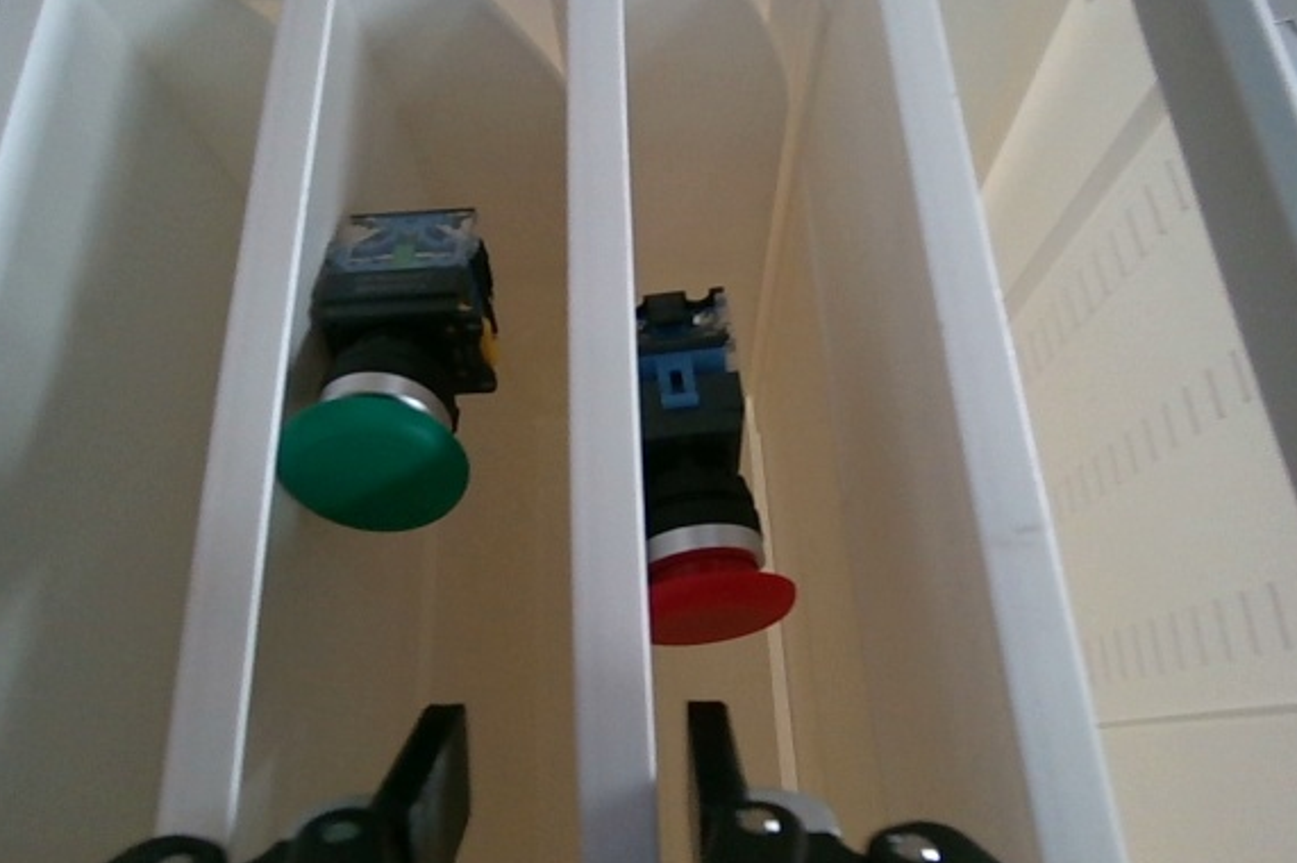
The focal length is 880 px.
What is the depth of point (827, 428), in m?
0.240
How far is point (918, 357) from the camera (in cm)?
16.8
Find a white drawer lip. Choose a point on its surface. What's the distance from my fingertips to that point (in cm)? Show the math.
Where the fingertips would meet: at (578, 751), depth ≈ 16.4 cm
White drawer lip: at (612, 432), depth ≈ 15.8 cm
Forward = object depth - fingertip depth = 15.8 - 16.4 = -0.6 cm
Right of the fingertips ≈ 0.6 cm
Down from the fingertips ≈ -6.0 cm
Distance = √(forward² + right² + down²) = √((-0.6)² + 0.6² + (-6.0)²) = 6.1 cm
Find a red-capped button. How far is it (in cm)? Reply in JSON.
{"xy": [716, 557], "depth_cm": 18.4}
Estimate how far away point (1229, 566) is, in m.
0.184
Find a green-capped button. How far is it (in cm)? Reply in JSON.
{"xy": [373, 446], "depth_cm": 17.4}
